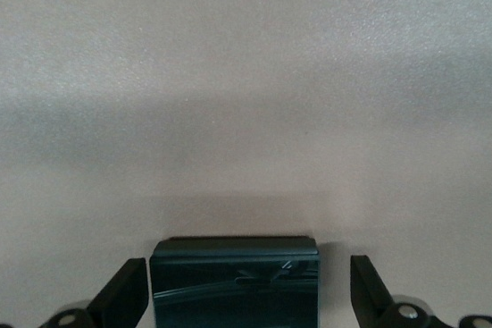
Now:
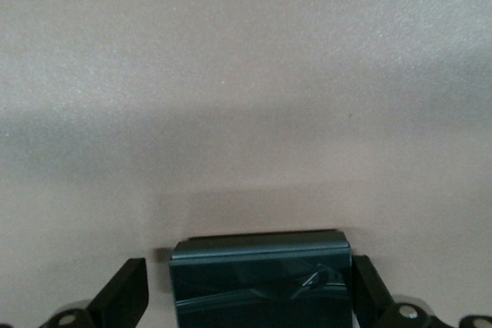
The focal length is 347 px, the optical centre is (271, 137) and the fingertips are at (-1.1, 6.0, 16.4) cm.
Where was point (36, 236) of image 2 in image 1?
[30, 226]
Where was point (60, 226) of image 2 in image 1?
[54, 217]
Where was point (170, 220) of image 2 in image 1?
[155, 216]
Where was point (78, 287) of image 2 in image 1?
[71, 279]
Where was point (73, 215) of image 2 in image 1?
[68, 204]
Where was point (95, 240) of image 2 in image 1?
[86, 233]
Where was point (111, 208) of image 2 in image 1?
[103, 199]
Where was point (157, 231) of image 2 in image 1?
[143, 226]
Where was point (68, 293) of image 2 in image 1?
[62, 285]
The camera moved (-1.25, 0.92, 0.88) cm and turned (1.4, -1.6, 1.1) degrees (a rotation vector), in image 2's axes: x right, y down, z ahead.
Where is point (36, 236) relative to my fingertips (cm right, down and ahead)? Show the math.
In image 1: (30, 226)
Lens distortion: small
Corrected for the turn = (30, 226) rotated by (-1.4, 1.6, -1.1) degrees = (44, 238)
Disparity in x = 44 - 36 = 8 px, too small to triangulate
Depth by eye ≈ 14.6 cm
Right of the camera ≈ -10.1 cm
Down from the camera ≈ 4.2 cm
From the fingertips = (right, down, depth) - fingertips = (-10.1, 4.2, 14.6) - (-1.1, 6.0, 16.4) = (-9.0, -1.8, -1.8) cm
Is that point where the fingertips would close? no
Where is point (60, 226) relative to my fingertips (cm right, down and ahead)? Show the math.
In image 1: (54, 217)
Lens distortion: small
Corrected for the turn = (54, 217) rotated by (-1.4, 1.6, -1.1) degrees = (68, 229)
Disparity in x = 68 - 60 = 8 px, too small to triangulate
Depth by eye ≈ 14.5 cm
Right of the camera ≈ -9.0 cm
Down from the camera ≈ 3.8 cm
From the fingertips = (right, down, depth) - fingertips = (-9.0, 3.8, 14.5) - (-1.1, 6.0, 16.4) = (-7.9, -2.2, -1.9) cm
Is that point where the fingertips would close? no
